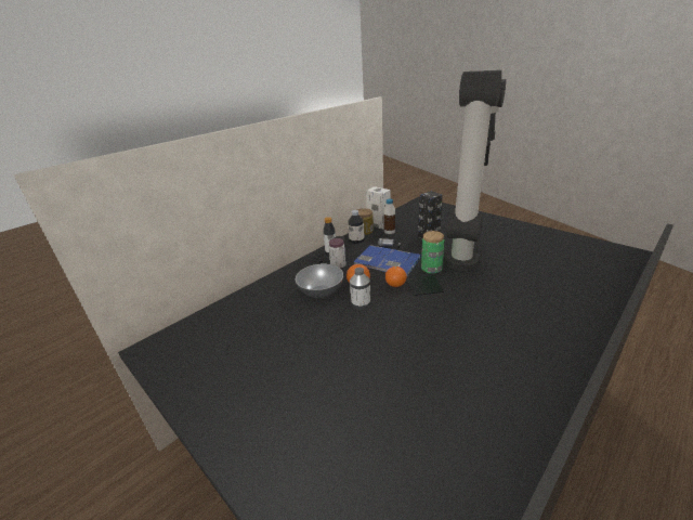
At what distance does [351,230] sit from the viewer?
160.5 centimetres

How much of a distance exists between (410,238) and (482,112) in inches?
24.69

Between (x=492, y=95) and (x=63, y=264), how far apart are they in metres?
1.43

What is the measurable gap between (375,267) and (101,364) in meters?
1.80

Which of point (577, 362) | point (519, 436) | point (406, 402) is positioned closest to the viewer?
point (519, 436)

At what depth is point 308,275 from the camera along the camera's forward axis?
135.6cm

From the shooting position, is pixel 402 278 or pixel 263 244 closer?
pixel 402 278

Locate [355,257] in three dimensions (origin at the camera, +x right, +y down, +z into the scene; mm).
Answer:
(38, -11, 1526)

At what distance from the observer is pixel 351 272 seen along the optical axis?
130.1cm

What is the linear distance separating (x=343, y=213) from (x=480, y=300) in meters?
1.03

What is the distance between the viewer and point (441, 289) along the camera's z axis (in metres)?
1.28

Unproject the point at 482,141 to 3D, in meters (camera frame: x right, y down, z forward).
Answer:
(0.435, -0.380, 1.185)

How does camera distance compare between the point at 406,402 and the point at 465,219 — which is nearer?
the point at 406,402

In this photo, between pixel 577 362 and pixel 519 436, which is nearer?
pixel 519 436

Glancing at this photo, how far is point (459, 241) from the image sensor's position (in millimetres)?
1349

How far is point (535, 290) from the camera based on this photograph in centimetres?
124.6

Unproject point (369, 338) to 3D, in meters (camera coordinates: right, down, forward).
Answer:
(0.069, 0.233, 1.098)

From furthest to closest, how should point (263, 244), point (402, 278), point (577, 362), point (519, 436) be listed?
1. point (263, 244)
2. point (402, 278)
3. point (577, 362)
4. point (519, 436)

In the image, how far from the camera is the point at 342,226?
2.08 metres

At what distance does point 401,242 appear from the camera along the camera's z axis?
5.300ft

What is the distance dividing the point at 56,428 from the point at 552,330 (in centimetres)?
221.3

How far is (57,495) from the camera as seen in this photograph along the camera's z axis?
1509mm

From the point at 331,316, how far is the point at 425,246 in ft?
1.41
